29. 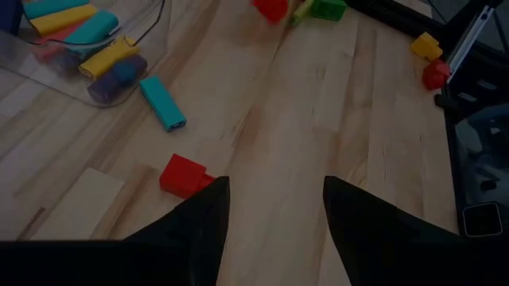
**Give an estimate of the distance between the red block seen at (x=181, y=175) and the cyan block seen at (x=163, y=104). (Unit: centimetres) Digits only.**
10.3

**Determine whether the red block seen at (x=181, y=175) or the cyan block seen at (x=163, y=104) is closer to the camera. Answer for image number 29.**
red block

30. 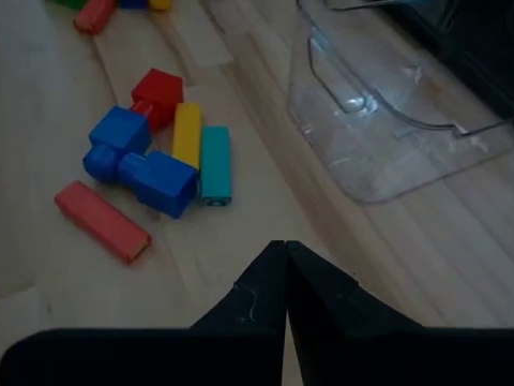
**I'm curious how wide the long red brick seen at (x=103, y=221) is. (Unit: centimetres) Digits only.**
2.6

